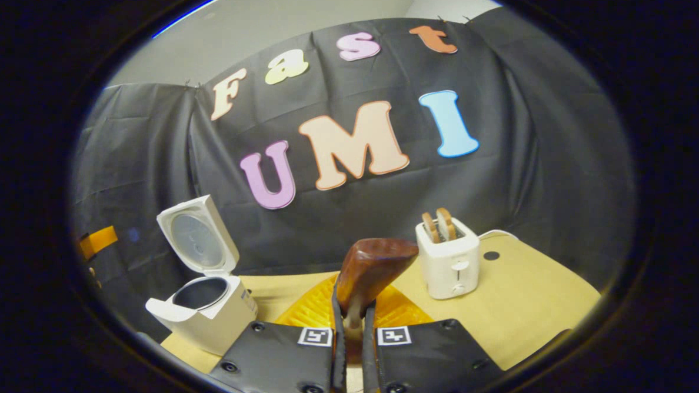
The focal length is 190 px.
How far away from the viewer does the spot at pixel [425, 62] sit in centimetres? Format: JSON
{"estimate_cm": 55.8}
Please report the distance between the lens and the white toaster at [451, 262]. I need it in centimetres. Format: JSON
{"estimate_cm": 30.7}
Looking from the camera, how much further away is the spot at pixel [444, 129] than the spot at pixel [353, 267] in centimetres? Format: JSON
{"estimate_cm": 49.4}
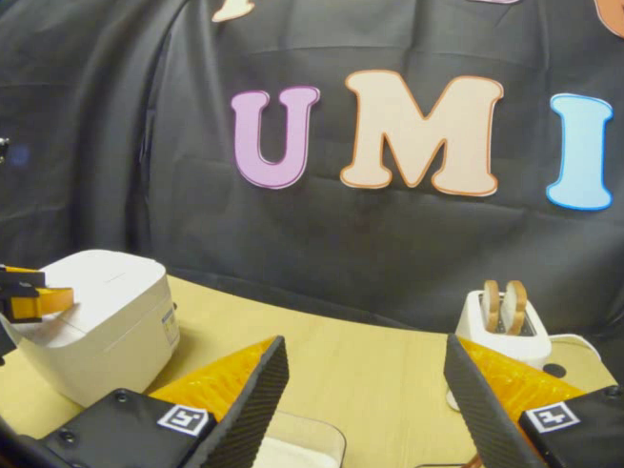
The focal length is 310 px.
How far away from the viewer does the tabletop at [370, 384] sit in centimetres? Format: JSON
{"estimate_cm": 43.9}
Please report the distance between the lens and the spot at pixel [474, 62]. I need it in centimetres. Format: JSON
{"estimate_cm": 50.2}
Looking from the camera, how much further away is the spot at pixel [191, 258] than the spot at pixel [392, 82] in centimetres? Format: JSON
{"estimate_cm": 32.4}
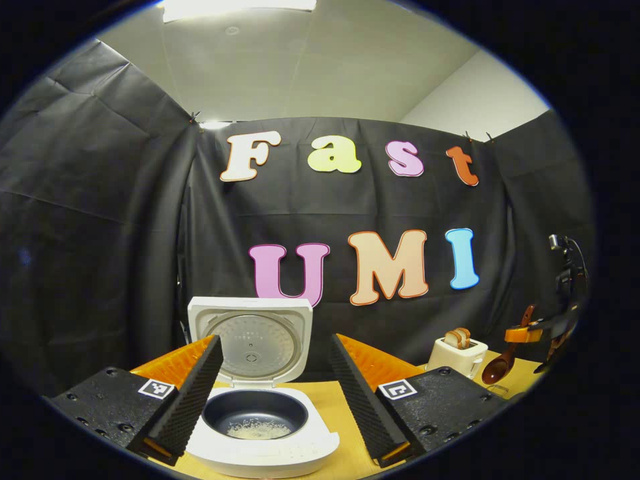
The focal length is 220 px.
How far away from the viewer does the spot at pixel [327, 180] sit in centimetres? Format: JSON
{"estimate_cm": 80.5}
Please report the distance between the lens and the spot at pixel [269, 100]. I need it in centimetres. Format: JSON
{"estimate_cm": 154.5}
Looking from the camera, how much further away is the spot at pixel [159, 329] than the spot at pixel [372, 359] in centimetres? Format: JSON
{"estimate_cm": 41.5}
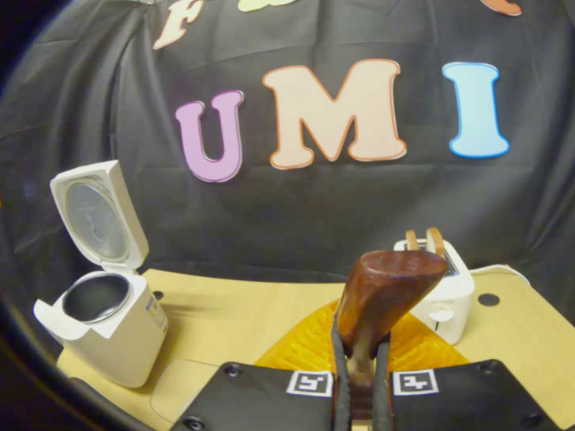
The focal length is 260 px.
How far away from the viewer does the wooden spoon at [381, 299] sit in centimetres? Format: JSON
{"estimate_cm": 7.2}
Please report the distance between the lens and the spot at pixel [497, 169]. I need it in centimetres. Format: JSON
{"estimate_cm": 44.4}
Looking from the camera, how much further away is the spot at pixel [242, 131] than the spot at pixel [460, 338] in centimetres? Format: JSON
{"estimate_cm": 33.2}
